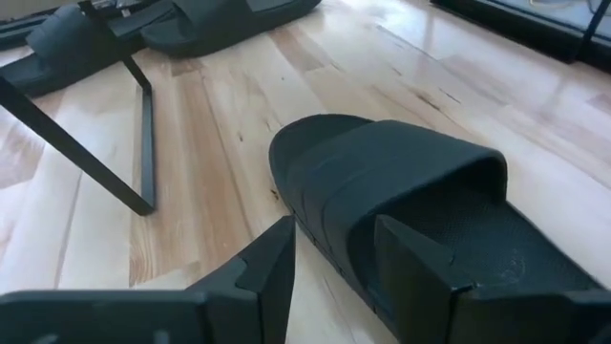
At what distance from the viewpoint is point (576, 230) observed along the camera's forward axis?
6.66 inches

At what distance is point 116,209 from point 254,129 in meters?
0.123

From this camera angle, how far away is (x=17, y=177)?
0.878 feet

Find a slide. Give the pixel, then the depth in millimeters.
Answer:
(420, 210), 151 millimeters

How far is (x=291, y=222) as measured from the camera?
0.325 feet

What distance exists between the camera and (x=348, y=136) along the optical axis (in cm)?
17.2

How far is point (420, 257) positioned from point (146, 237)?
0.187m

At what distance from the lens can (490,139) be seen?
227 millimetres

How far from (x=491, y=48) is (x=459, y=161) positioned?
25.4 cm

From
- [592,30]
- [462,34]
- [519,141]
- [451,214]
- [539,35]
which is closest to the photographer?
[451,214]

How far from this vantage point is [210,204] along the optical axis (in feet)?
0.712

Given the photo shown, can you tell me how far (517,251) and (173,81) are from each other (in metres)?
0.356

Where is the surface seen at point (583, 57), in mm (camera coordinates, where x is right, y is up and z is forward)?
(250, 104, 276)

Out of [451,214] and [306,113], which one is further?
[306,113]

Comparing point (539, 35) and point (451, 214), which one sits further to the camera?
point (539, 35)

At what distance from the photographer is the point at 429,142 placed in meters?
0.149

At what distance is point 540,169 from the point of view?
0.662ft

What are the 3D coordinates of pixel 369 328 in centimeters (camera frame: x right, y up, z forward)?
(3.1, -7.4, 14.8)
